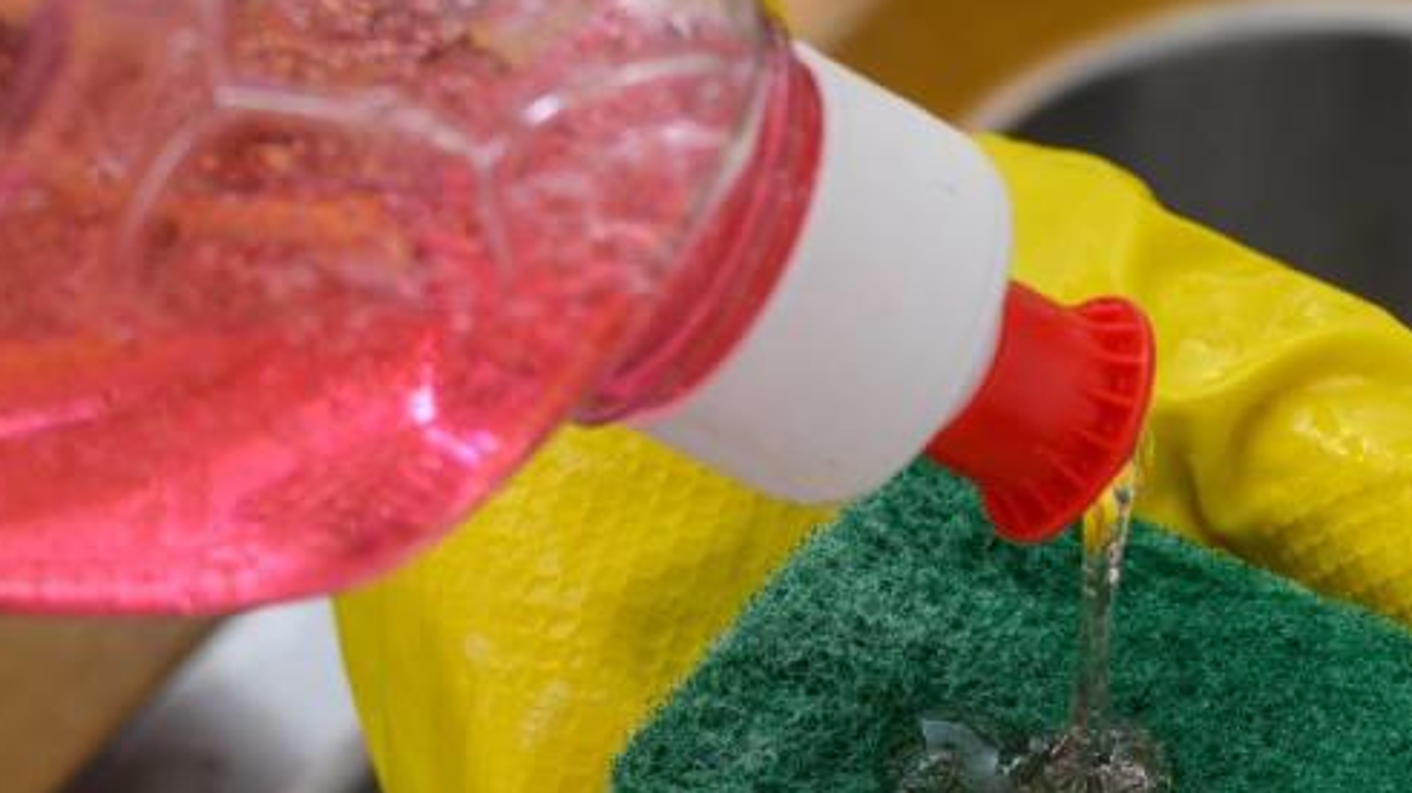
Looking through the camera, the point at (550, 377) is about 381 millimetres away.
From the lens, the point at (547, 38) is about 391 millimetres away.
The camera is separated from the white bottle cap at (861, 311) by 383 millimetres.
